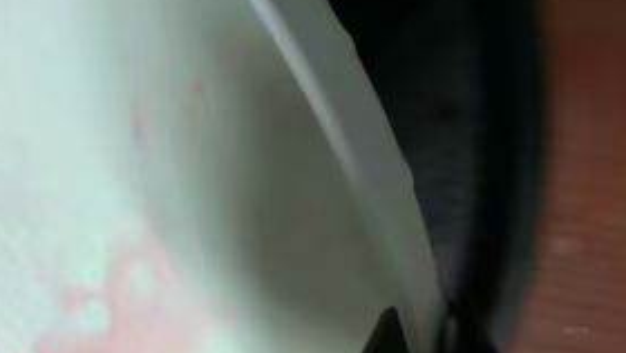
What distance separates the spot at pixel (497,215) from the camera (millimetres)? The depth of the spot at pixel (497,215) is 221 millimetres.
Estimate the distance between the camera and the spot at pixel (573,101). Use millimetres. The distance between the camera and the spot at pixel (573,101) comes out to 218 millimetres.
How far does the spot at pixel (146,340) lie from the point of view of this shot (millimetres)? The spot at pixel (146,340) is at a depth of 132 millimetres.
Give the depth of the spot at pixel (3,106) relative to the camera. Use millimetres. In camera coordinates, the spot at pixel (3,106) has a depth of 130 millimetres.
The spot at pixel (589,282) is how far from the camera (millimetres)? The scene depth at the spot at pixel (589,282) is 228 millimetres.
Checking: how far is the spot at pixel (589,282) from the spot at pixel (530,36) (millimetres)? The distance separating the spot at pixel (589,282) and the spot at pixel (530,36) is roughly 81 millimetres.
